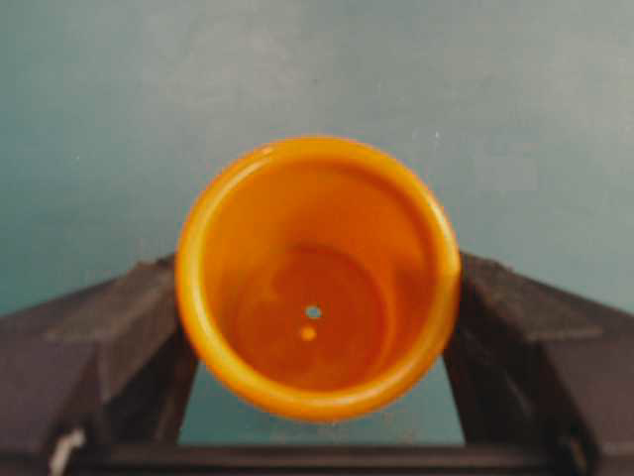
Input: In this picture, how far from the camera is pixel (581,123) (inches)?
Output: 11.7 inches.
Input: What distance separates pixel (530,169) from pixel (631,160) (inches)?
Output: 1.9 inches.
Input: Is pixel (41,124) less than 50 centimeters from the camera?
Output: Yep.
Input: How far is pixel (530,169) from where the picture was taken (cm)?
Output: 28.9 centimeters.
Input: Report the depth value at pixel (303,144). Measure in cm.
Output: 12.3 centimeters.
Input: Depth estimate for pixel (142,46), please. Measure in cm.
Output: 30.6 centimeters.
